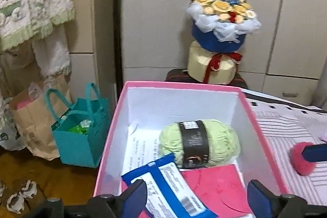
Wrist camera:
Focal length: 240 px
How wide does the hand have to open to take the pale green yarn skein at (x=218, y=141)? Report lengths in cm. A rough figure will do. 7
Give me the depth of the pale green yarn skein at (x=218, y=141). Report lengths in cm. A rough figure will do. 37
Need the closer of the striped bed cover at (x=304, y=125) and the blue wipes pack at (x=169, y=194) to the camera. blue wipes pack
